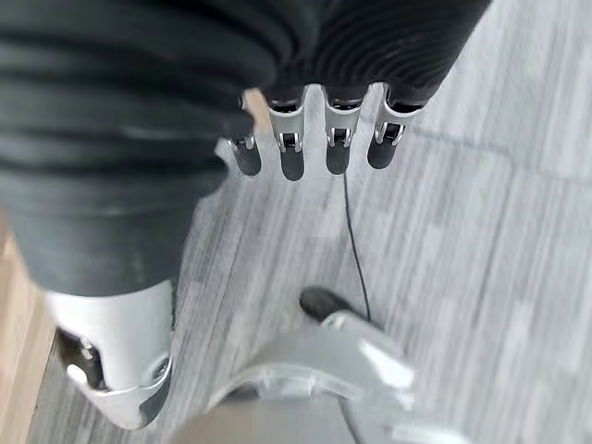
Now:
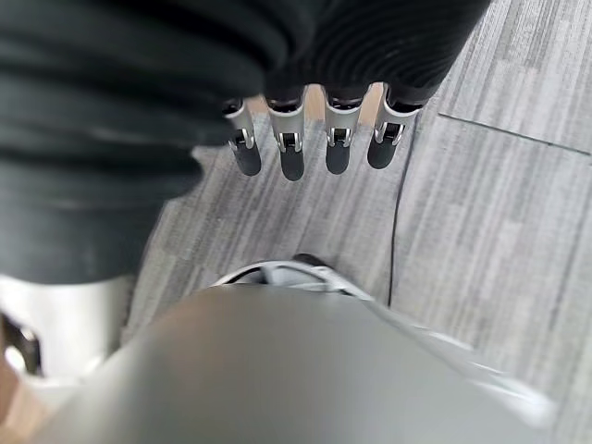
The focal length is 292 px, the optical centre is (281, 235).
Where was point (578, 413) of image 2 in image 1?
[504, 406]
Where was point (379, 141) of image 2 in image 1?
on the gripper
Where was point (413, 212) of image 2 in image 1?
[341, 222]
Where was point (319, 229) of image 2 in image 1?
[249, 246]
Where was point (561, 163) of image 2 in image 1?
[480, 163]
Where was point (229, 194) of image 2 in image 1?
hidden
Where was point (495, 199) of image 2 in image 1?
[418, 204]
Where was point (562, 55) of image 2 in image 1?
[483, 49]
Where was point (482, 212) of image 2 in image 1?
[406, 218]
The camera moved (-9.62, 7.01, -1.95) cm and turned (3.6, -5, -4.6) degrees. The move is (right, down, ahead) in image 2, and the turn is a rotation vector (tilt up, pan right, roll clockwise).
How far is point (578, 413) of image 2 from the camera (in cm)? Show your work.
Match in image 1: (504, 406)
Lens distortion: too large to triangulate
Depth ≈ 51.4 cm
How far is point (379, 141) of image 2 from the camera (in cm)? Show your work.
Match in image 1: it moves with the camera, so can't triangulate
Depth ≈ 14.9 cm
